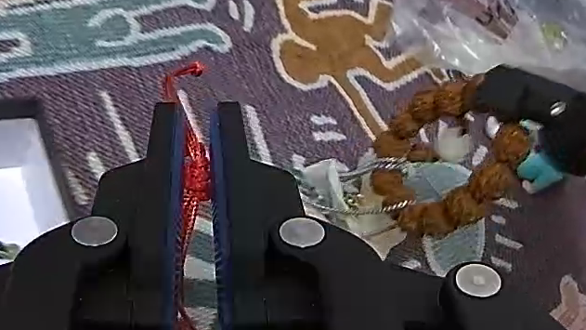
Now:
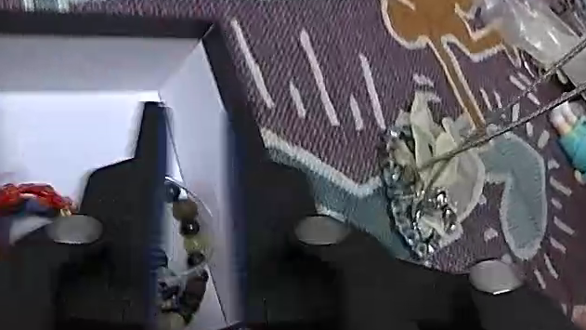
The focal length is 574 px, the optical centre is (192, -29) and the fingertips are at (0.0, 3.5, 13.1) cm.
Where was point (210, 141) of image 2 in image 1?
[52, 207]
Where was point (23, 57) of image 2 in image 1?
out of view
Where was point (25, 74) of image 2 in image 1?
out of view
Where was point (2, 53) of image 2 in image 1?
out of view
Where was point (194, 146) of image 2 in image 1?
[46, 212]
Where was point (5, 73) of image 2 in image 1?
out of view
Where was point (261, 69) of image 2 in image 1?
[131, 134]
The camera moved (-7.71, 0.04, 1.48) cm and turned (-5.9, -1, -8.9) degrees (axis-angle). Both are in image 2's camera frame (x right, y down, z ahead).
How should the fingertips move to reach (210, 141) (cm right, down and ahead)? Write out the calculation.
Match in image 1: (52, 207)
Lens distortion: too large to triangulate
Depth ≈ 22.3 cm
Right of the camera ≈ 0.7 cm
Down from the camera ≈ 6.8 cm
Offset = (right, down, depth) - fingertips = (0.7, 6.8, 22.3) - (0.0, 3.5, 13.1) = (0.7, 3.3, 9.2) cm
Would closing now pinch that exact spot? no
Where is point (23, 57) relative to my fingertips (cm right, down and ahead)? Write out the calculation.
Match in image 1: out of view, so can't triangulate
Depth ≈ 20.4 cm
Right of the camera ≈ -6.3 cm
Down from the camera ≈ 3.2 cm
Offset = (right, down, depth) - fingertips = (-6.3, 3.2, 20.4) - (0.0, 3.5, 13.1) = (-6.3, -0.3, 7.3) cm
Would closing now pinch that exact spot? no
